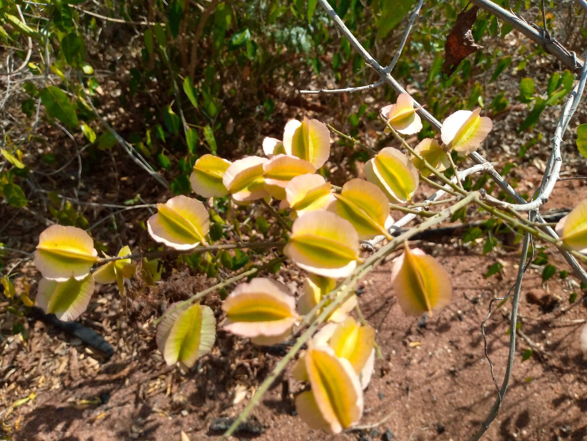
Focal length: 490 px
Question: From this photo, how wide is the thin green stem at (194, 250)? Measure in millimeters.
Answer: 2 millimeters

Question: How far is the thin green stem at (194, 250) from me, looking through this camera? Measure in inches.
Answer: 7.4 inches

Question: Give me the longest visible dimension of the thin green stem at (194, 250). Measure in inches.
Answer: 2.9 inches

